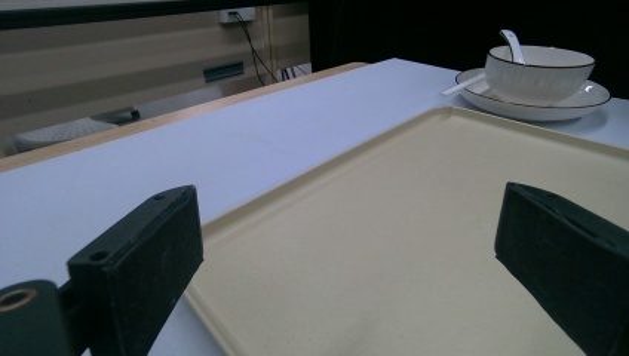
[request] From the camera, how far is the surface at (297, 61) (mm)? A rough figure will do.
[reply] 1678 mm
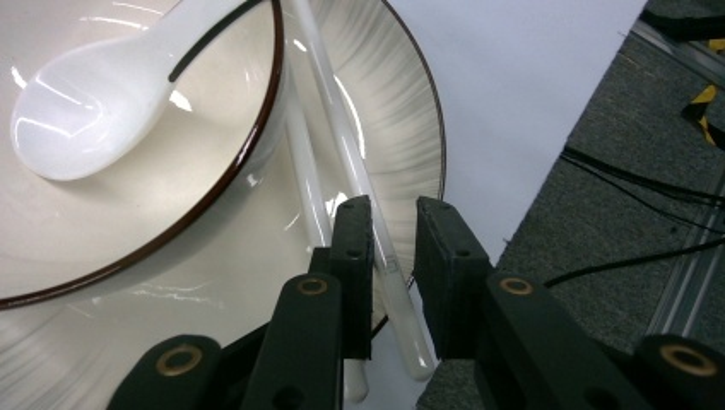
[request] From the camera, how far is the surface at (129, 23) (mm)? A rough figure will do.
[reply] 122 mm
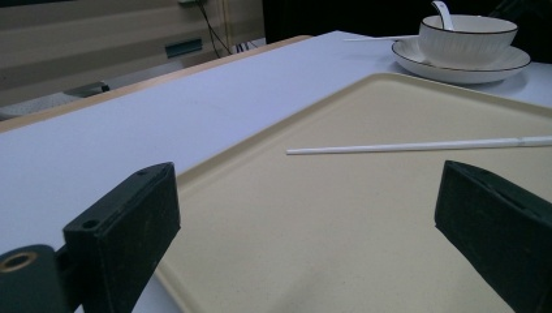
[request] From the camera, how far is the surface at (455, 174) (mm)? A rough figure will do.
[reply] 86 mm
